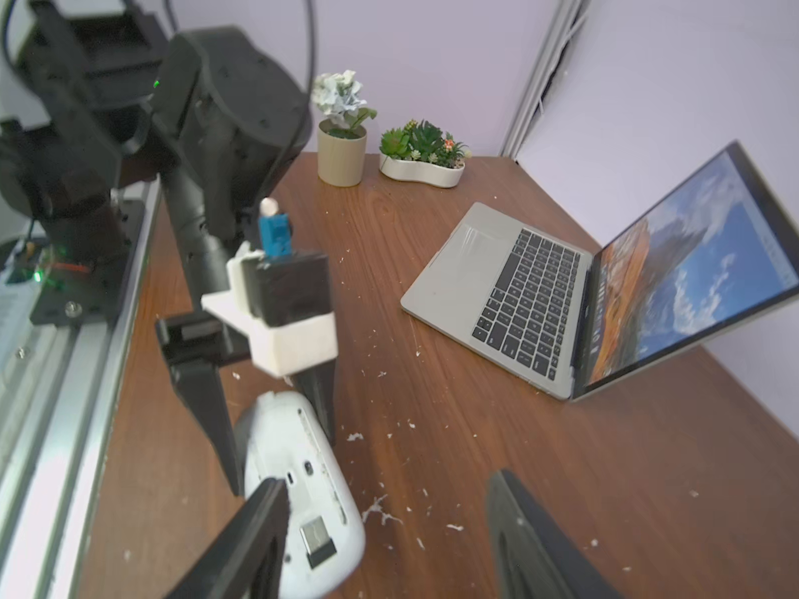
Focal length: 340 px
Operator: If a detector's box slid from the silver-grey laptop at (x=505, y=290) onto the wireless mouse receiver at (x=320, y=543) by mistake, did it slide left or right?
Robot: left
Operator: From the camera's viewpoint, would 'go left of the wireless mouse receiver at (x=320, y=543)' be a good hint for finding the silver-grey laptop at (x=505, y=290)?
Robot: no
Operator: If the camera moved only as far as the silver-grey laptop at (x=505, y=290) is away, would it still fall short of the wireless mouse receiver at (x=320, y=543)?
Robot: no
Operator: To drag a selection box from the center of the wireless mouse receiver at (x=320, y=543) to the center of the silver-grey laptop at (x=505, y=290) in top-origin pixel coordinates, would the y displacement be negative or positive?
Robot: negative
